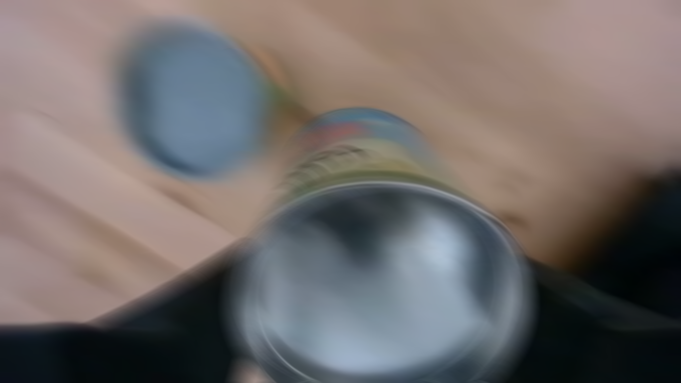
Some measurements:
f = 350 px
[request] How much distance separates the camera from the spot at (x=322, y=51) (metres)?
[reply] Approx. 0.187 metres.
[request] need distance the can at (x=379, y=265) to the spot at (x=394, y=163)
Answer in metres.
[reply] Approx. 0.026 metres.
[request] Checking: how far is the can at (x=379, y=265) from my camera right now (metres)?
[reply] Approx. 0.088 metres.
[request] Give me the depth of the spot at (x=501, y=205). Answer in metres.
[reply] Approx. 0.201 metres.
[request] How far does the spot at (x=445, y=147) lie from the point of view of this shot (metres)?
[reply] Approx. 0.195 metres.
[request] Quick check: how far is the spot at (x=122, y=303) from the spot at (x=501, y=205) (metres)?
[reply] Approx. 0.268 metres.
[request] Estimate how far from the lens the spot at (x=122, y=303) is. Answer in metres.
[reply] Approx. 0.249 metres.
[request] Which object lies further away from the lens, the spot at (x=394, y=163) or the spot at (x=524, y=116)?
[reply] The spot at (x=524, y=116).
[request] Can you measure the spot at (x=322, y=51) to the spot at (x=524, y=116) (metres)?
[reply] Approx. 0.115 metres.
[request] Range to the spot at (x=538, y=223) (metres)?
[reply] Approx. 0.202 metres.
